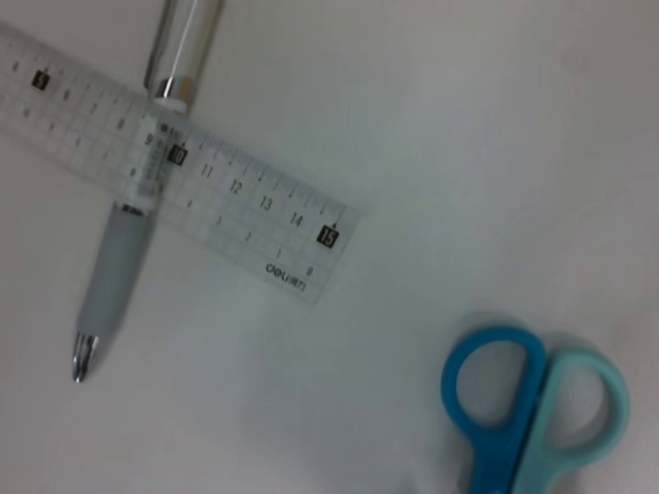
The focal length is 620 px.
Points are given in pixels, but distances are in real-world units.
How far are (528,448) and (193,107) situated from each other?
139 millimetres

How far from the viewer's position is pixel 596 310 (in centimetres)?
17.8

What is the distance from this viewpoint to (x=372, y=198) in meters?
0.183

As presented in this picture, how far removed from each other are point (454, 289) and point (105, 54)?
0.126m

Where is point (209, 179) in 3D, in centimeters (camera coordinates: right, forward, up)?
(-3.7, 18.4, 2.0)

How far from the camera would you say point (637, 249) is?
0.581 ft

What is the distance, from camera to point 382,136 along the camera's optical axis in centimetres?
18.3

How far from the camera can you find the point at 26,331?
0.194m

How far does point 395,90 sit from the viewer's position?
0.182 m

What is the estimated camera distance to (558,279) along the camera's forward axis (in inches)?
7.05

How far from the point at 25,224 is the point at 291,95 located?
9.1 cm

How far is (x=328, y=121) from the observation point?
184 millimetres

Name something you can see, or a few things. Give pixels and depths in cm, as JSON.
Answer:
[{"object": "ruler", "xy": [205, 196], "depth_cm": 18.5}, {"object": "pen", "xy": [128, 247], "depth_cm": 18.5}, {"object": "blue scissors", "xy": [525, 402], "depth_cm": 17.6}]

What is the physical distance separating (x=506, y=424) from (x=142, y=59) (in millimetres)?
152

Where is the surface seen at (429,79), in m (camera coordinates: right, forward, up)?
(0.027, 0.181, 0.049)
